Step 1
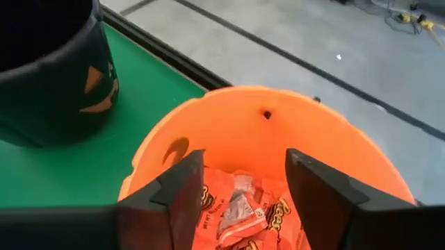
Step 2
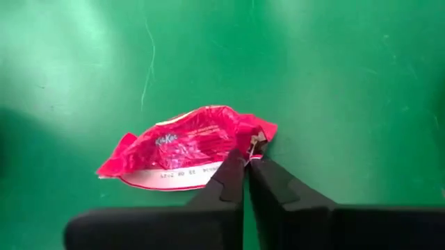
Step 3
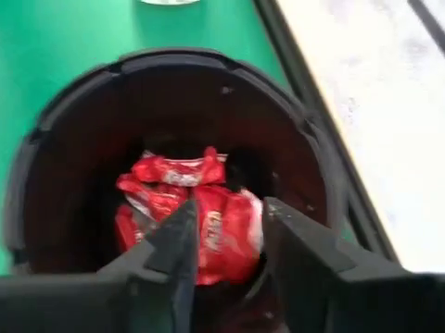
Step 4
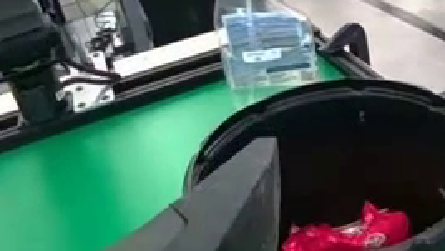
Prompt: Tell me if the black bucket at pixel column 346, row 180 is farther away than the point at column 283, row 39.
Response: No

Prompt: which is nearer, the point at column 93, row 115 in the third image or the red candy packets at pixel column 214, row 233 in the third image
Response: The point at column 93, row 115 in the third image

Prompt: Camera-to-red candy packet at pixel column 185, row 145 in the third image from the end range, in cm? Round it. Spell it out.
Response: Twelve centimetres

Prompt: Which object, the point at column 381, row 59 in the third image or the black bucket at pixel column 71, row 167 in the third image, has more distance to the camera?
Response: The point at column 381, row 59 in the third image

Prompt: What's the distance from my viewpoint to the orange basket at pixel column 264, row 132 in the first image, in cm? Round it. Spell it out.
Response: Twenty-one centimetres

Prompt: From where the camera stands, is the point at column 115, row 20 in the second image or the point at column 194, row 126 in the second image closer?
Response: The point at column 194, row 126 in the second image

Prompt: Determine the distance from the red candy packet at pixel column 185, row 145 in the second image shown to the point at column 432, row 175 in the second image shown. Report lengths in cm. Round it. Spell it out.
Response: Twelve centimetres

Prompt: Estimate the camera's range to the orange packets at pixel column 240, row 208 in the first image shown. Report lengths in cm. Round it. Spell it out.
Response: Twenty-three centimetres

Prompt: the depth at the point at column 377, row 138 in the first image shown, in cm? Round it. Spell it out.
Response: One hundred forty centimetres

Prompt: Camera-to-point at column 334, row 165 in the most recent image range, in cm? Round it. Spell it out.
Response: Forty centimetres

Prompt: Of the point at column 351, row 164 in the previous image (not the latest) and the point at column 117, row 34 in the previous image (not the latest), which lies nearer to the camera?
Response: The point at column 351, row 164 in the previous image (not the latest)

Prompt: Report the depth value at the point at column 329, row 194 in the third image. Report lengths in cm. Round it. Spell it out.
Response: Seventeen centimetres

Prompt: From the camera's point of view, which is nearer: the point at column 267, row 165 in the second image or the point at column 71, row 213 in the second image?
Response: The point at column 267, row 165 in the second image

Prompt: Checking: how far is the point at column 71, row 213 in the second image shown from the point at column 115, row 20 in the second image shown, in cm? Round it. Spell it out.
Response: Fourteen centimetres

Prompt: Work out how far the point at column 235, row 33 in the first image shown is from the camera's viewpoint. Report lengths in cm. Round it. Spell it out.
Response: One hundred eighty centimetres

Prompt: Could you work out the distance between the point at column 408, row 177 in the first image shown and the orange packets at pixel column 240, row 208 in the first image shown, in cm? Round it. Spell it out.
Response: One hundred fifty centimetres

